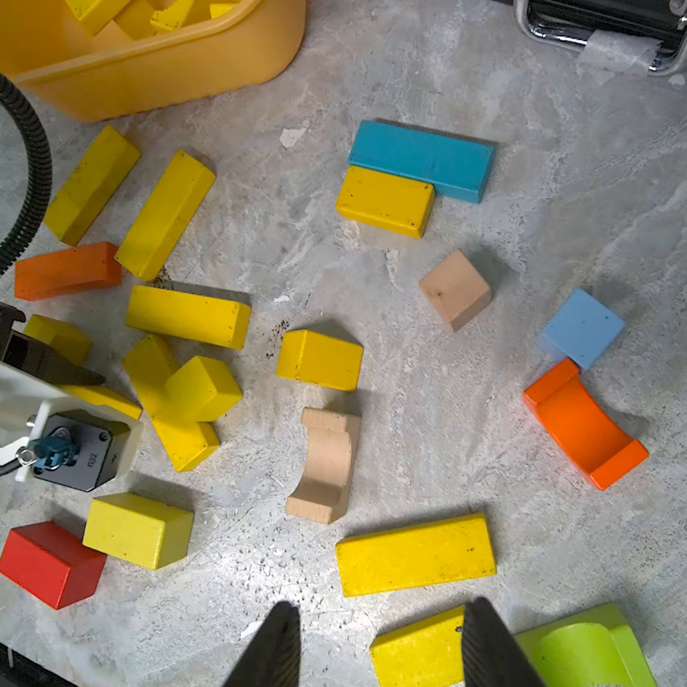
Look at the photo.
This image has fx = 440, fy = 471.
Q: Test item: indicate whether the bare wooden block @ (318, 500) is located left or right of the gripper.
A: left
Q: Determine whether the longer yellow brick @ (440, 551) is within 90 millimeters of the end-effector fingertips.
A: no
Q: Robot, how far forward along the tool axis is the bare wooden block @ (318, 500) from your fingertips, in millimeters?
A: 140
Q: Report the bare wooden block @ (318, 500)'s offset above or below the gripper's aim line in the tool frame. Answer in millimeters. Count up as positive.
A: -92
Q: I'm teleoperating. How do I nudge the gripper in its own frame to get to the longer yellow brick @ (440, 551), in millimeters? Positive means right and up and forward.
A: [41, -110, 121]
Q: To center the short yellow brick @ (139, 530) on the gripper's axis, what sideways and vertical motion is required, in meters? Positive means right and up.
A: [-0.146, -0.120]
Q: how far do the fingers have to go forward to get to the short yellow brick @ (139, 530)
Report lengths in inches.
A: 5.7
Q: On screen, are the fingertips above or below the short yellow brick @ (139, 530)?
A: below
